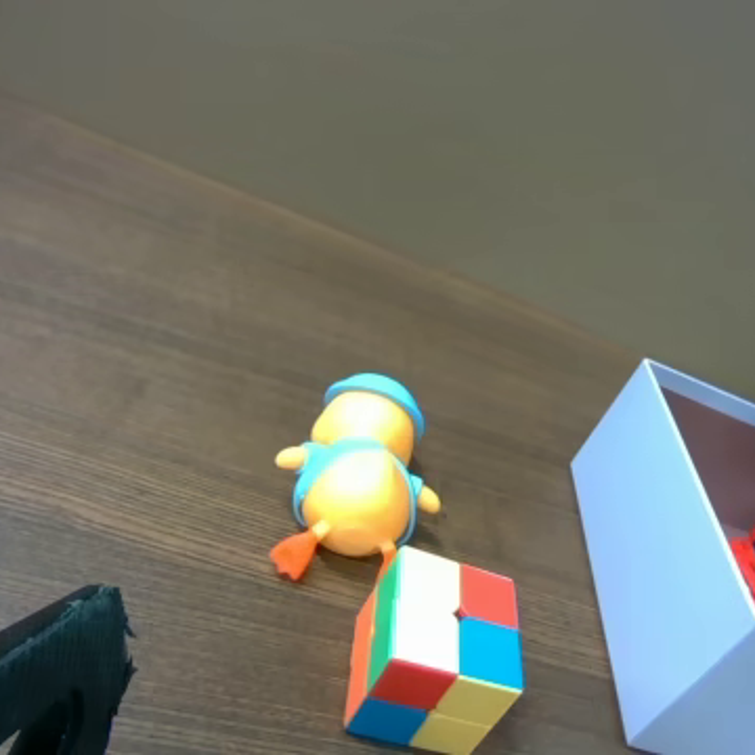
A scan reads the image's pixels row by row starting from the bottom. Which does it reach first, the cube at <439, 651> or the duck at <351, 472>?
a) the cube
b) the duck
a
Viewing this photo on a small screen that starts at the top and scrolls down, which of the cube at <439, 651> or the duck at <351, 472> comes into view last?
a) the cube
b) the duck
a
